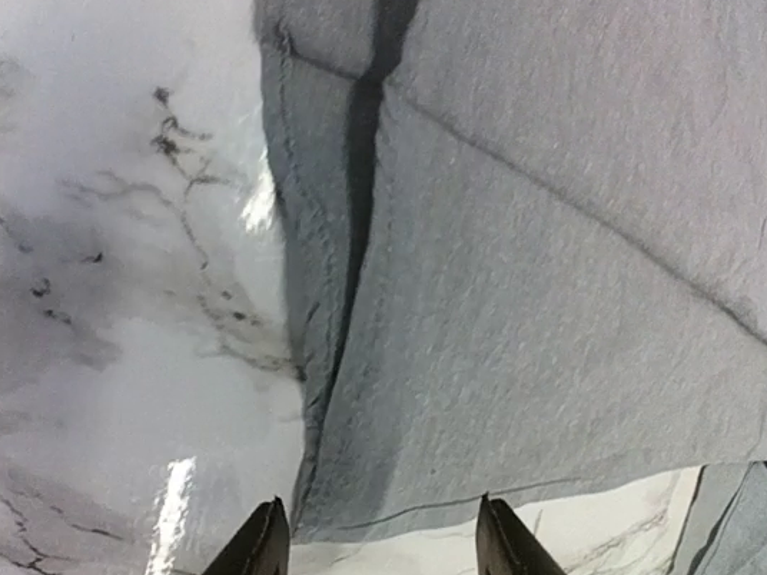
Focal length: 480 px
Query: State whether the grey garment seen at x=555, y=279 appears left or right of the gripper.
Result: Right
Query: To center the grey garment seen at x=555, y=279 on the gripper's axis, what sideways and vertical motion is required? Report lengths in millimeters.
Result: 48 millimeters right; 32 millimeters up
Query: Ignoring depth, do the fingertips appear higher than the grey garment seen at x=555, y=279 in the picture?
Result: No
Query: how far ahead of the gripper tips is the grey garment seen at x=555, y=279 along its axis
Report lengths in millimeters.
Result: 54 millimeters
